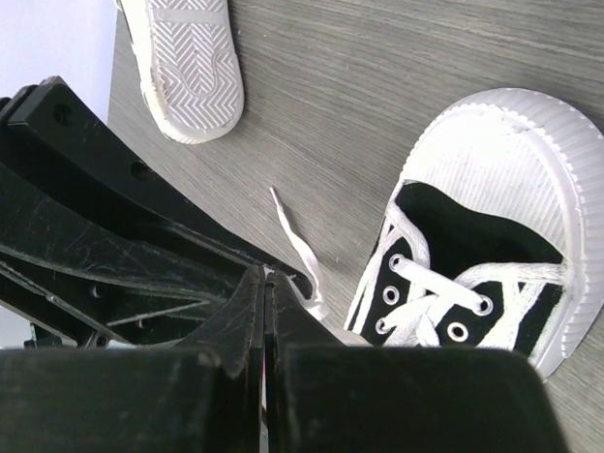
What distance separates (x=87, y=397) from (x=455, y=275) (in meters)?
0.17

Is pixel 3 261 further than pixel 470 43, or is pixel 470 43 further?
pixel 470 43

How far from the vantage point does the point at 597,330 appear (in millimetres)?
188

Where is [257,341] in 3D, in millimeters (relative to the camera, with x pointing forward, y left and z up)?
(82, 9, -23)

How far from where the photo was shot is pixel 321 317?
0.30 m

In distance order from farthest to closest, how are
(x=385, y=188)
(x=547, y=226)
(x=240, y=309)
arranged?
(x=385, y=188) > (x=547, y=226) > (x=240, y=309)

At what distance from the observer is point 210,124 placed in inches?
13.00

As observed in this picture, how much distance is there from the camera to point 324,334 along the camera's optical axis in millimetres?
88

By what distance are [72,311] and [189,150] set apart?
304mm

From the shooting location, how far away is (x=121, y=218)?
154 millimetres

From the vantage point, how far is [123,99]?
55.1 cm

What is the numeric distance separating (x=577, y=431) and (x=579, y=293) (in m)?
0.08

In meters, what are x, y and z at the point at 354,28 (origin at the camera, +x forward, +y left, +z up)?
(0.264, -0.032, 0.124)

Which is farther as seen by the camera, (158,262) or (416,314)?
(416,314)

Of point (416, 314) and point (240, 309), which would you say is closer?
point (240, 309)

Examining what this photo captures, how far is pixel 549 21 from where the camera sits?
0.620 ft

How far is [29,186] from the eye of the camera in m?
0.12

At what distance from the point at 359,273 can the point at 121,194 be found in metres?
0.18

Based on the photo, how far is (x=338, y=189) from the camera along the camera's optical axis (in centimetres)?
28.8

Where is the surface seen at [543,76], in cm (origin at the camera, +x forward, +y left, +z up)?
(19.3, -10.7, 6.7)

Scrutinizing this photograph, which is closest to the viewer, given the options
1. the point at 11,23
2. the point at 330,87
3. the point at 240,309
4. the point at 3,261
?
the point at 240,309

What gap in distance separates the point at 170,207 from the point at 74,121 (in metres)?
0.04

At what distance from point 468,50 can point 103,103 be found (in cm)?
55.7
